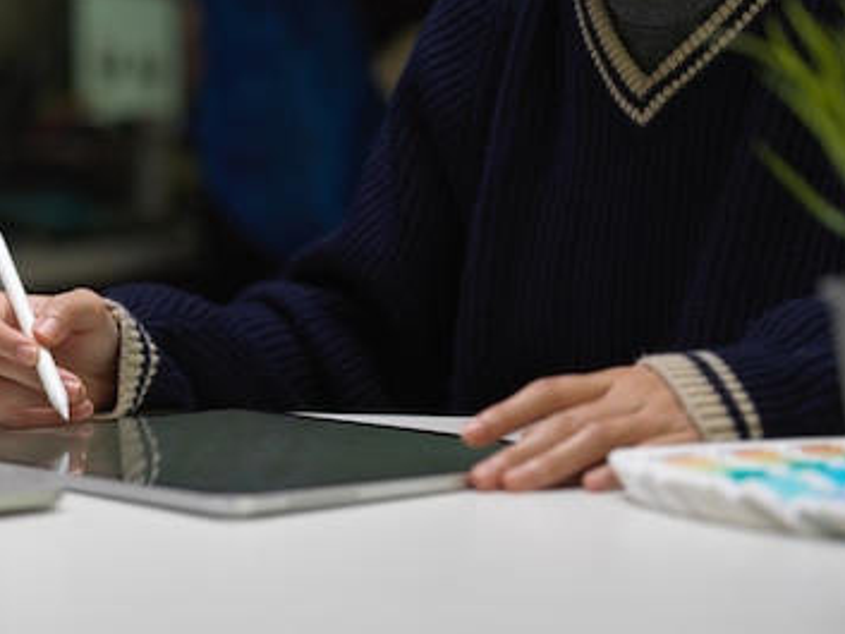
point (635, 65) vs the digital tablet, which is further away
Point (635, 65)
Let me know the depth of the white stylus pen.
Roughly 6.3 feet
Is point (333, 309) further away from the camera than the striped sleeve cuff at (130, 364)? (yes/no)
Yes
